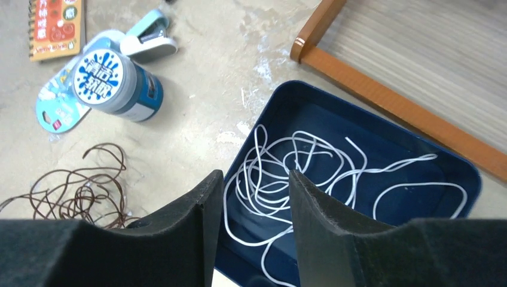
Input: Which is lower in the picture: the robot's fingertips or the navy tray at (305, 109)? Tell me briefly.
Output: In the picture, the robot's fingertips appear lower than the navy tray at (305, 109).
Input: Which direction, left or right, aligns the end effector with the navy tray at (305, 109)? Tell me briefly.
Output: Right, I think.
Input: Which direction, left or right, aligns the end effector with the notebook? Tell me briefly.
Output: Left, I think.
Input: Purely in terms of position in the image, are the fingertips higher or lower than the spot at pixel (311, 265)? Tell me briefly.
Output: The fingertips are higher in the image.
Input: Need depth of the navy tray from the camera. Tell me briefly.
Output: 11.1 inches from the camera.
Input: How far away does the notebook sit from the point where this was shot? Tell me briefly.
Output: 14.1 inches from the camera.
